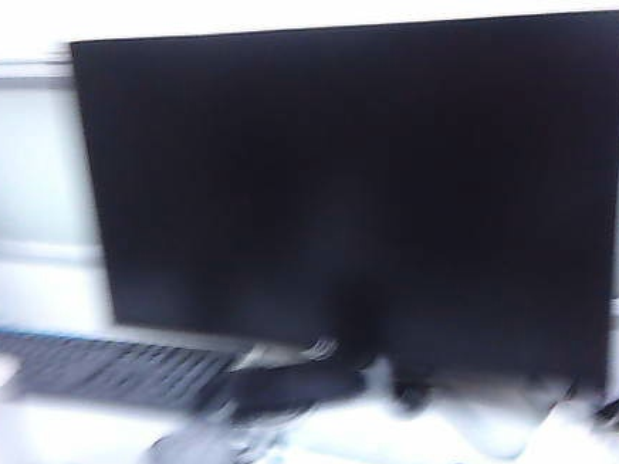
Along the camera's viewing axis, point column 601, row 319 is 52.8 cm out.
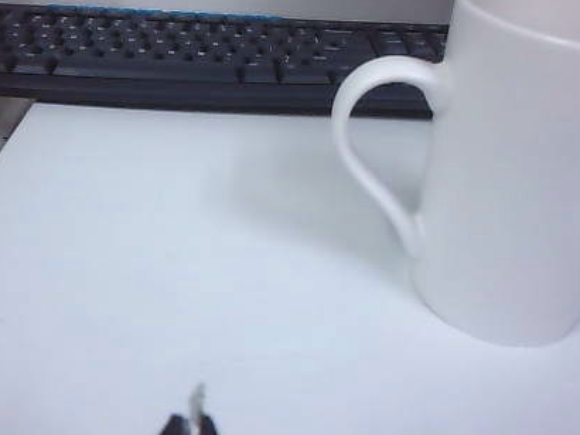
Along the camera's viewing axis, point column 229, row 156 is 35.5 cm out.
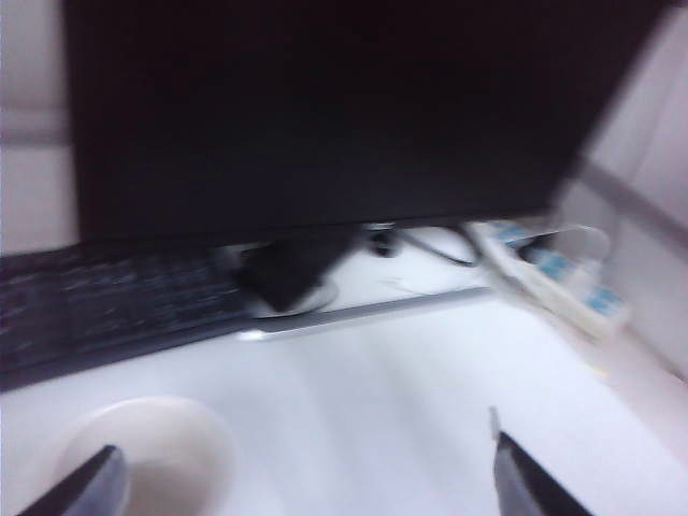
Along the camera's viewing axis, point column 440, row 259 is 64.5 cm out.
